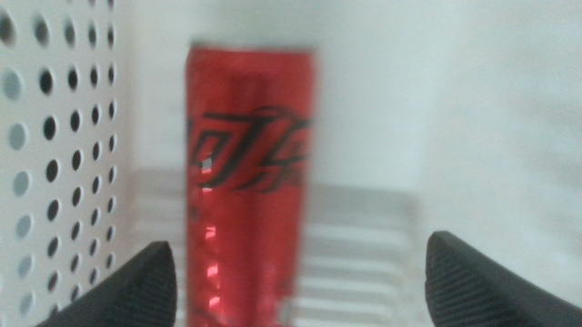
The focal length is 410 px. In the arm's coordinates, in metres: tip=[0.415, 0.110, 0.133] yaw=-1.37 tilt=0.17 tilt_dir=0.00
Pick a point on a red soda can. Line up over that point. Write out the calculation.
Red soda can: at (250, 182)
Going straight down, the gripper lands at: (291, 180)
Error right in the image ≈ -0.019 m
Error up in the image ≈ 0.011 m
Image right, in the arm's axes = (cos(yaw), sin(yaw)) = (cos(-1.37), sin(-1.37)) = (0.199, -0.980)
Image up, in the arm's axes = (-sin(yaw), cos(yaw)) = (0.980, 0.199)
Move = error right * image right + error up * image up = -0.019 * (0.199, -0.980) + 0.011 * (0.980, 0.199) = (0.007, 0.021) m
Target = tip + move = (0.415, 0.110) + (0.007, 0.021) = (0.422, 0.131) m
Distance to move = sqrt(0.007^2 + 0.021^2) = 0.022 m
Already lined up (within 0.02 m)? 0.022 >= 0.02, so no
